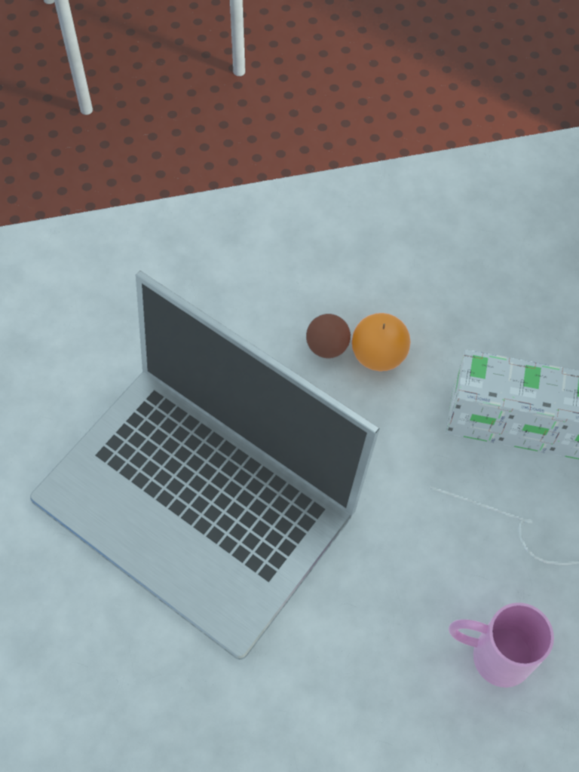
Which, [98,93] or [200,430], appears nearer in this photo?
[200,430]

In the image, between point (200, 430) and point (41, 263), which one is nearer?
point (200, 430)

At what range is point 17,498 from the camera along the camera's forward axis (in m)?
1.276

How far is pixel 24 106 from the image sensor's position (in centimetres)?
253.5

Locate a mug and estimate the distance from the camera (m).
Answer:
(513, 638), 1.201 m

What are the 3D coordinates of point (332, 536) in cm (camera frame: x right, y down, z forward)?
(5.0, 17.5, 124.6)

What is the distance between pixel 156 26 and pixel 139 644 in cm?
188.6

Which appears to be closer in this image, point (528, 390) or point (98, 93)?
point (528, 390)

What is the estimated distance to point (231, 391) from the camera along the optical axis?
48.40 inches

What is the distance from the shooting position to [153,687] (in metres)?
1.177

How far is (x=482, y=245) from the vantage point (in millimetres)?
1450

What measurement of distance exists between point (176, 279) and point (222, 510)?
0.338 m

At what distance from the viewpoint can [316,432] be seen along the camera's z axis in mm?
1169

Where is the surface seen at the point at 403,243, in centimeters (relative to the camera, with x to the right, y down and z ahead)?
(15.5, -19.4, 145.0)

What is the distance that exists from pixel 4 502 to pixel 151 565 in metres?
0.200

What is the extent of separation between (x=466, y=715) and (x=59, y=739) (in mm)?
441

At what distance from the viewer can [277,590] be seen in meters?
1.216

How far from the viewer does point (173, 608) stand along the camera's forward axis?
1.206 meters
